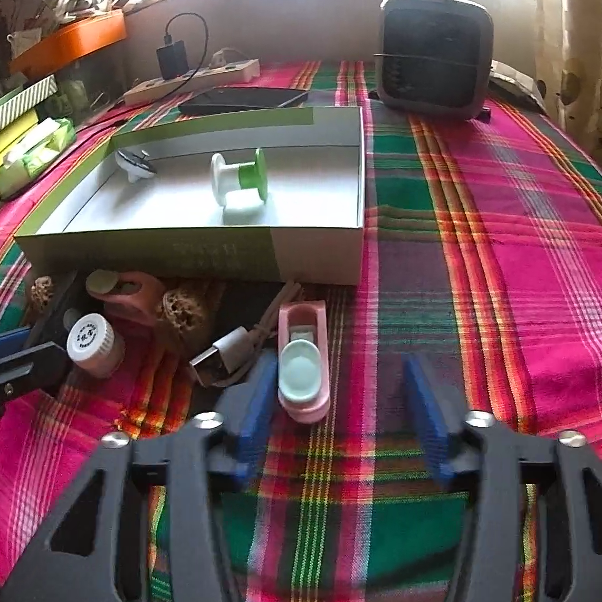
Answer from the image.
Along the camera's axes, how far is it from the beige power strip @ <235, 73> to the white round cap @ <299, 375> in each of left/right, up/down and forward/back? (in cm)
Right by 14.7 cm; down by 34.5 cm; back by 30.9 cm.
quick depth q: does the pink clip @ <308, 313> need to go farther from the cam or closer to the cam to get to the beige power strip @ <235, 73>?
Farther.
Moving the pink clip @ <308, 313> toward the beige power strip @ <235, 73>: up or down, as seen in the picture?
Up.
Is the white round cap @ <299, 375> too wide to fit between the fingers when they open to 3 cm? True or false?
False.
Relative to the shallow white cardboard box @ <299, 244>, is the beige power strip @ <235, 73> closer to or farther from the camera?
Farther.
